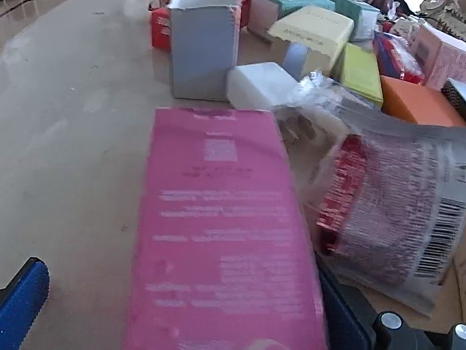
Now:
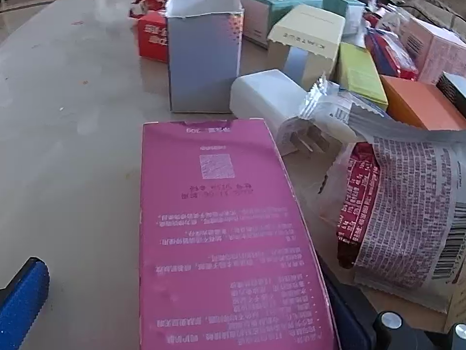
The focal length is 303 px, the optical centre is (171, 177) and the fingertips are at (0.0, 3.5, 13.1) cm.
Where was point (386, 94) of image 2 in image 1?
[382, 92]
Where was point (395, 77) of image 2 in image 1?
[398, 79]
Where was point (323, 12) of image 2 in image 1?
[332, 13]
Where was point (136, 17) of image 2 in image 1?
[152, 10]
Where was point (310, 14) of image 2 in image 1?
[317, 14]
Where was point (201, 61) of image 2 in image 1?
[200, 51]
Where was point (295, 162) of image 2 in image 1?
[294, 152]
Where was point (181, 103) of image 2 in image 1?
[182, 90]
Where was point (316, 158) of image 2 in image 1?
[307, 149]
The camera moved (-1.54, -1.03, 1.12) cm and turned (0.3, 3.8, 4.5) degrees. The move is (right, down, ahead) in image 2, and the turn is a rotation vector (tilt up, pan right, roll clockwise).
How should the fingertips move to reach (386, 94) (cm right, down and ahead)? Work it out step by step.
In image 1: (382, 92)
Lens distortion: too large to triangulate
Estimated depth ≈ 16.0 cm
Right of the camera ≈ 14.4 cm
Down from the camera ≈ -5.5 cm
Offset = (right, down, depth) - fingertips = (14.4, -5.5, 16.0) - (0.0, 3.5, 13.1) = (14.4, -9.0, 2.9) cm
Between the fingers? no
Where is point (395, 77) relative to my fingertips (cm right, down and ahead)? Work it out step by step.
In image 1: (398, 79)
Lens distortion: too large to triangulate
Estimated depth ≈ 18.0 cm
Right of the camera ≈ 17.6 cm
Down from the camera ≈ -7.8 cm
Offset = (right, down, depth) - fingertips = (17.6, -7.8, 18.0) - (0.0, 3.5, 13.1) = (17.6, -11.3, 4.9) cm
Between the fingers? no
